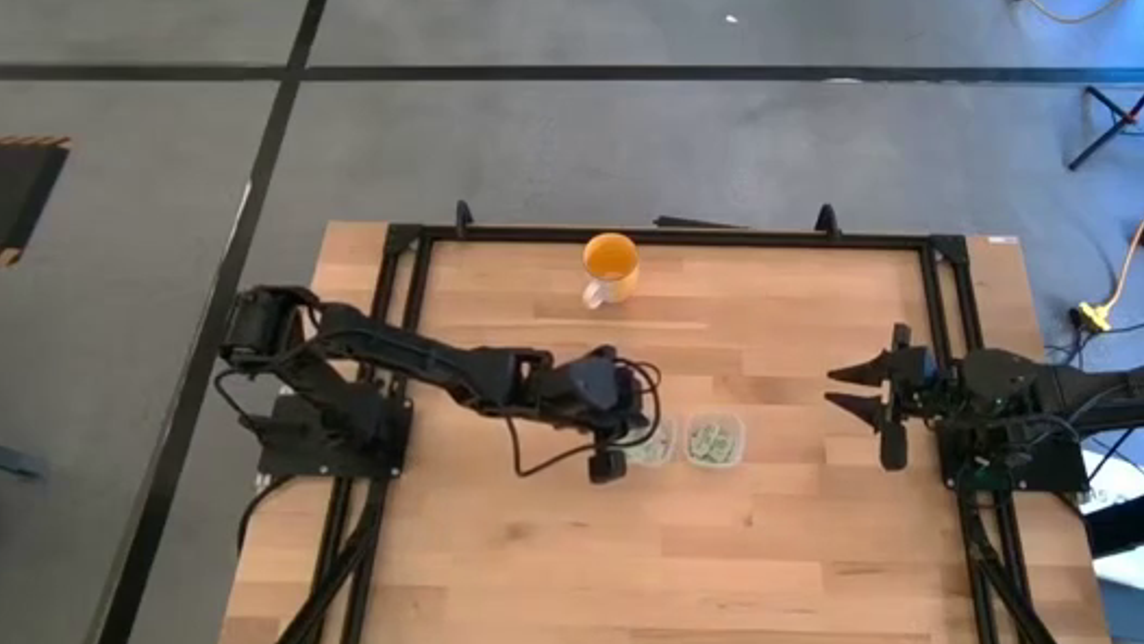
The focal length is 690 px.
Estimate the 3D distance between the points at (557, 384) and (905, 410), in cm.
42.5
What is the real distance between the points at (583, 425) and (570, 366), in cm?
13.4
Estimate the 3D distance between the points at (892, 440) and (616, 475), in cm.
33.7
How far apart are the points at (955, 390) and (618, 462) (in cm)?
42.0
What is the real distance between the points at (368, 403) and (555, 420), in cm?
25.9
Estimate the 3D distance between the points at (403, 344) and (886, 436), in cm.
55.5
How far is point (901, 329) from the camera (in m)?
0.889
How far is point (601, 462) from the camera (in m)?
0.884
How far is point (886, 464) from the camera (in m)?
0.844
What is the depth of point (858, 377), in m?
0.903
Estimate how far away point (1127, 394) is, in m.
0.801
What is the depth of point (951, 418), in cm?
84.2
